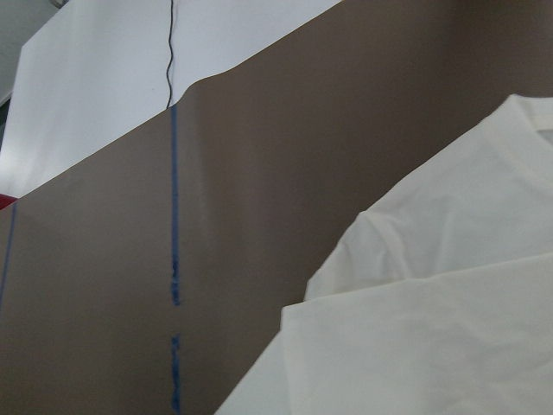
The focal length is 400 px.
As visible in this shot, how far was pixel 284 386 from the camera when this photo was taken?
32.5cm

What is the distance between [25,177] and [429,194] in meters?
0.996

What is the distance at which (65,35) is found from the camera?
108.1 cm

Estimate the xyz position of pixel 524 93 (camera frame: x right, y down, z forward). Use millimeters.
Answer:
(174, -79, 281)

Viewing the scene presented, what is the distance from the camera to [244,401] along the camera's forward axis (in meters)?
0.342

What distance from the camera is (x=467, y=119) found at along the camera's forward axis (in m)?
0.299

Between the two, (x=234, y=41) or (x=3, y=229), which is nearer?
(x=234, y=41)

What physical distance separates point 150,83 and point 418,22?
56.0 centimetres

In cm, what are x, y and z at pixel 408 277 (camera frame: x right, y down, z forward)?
(9.5, 5.2, 29.2)

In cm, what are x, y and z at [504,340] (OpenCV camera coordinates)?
(14.1, 8.4, 24.8)

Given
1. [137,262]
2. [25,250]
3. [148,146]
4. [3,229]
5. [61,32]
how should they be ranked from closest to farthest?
[137,262]
[148,146]
[25,250]
[3,229]
[61,32]

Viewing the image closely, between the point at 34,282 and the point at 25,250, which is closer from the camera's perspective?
the point at 34,282

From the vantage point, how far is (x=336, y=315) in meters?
0.315

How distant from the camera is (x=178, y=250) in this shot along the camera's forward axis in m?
0.439

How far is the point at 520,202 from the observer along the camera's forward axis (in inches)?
10.39

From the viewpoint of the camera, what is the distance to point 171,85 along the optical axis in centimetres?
72.1

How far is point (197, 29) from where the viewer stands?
72.3cm

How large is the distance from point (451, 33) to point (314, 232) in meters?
0.198

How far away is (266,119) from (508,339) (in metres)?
0.288

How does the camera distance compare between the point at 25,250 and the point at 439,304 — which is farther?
the point at 25,250

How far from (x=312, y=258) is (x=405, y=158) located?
0.112 metres

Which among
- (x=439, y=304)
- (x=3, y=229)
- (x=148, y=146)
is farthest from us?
(x=3, y=229)

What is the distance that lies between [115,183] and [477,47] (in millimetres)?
455
